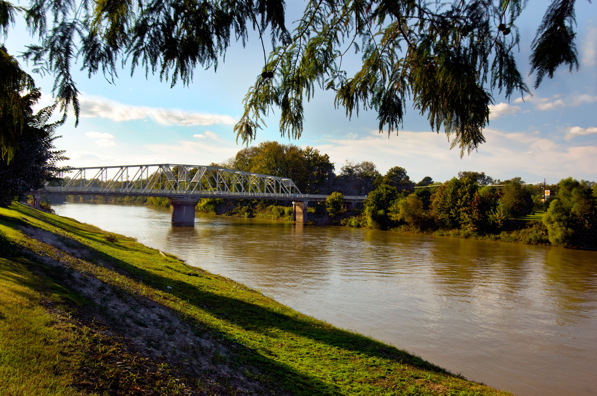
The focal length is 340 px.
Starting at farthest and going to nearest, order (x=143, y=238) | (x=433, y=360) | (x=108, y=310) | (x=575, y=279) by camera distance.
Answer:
(x=143, y=238)
(x=575, y=279)
(x=433, y=360)
(x=108, y=310)

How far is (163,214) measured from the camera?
7356cm

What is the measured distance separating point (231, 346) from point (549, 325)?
39.0 feet

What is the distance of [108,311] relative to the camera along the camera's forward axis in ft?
20.6

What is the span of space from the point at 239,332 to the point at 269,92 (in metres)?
5.47

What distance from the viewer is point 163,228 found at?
42.6m

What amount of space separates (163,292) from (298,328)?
12.9 feet

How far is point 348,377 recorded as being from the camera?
6.19 m

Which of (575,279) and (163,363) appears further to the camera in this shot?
(575,279)

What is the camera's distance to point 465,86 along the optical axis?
11.0 feet

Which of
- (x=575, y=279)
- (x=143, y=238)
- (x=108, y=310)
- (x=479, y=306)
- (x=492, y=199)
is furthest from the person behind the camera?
(x=492, y=199)

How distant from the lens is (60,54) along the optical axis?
3.18 metres

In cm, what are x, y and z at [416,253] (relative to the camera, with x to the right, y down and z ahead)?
(989, 462, 2856)

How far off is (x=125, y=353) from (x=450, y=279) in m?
17.8

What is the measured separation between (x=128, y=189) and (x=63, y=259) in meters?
53.3

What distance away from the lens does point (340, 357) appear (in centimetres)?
716

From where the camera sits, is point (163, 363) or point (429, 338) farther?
point (429, 338)

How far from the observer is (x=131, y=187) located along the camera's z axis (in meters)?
61.8

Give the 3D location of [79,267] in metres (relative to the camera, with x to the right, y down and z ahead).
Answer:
(-5.67, 1.79, 8.84)

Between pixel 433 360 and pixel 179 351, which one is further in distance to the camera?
pixel 433 360

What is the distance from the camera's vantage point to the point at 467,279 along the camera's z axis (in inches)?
760

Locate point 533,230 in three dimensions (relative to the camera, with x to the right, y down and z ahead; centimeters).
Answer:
(2548, 356, 3706)

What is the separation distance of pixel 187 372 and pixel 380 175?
77701mm
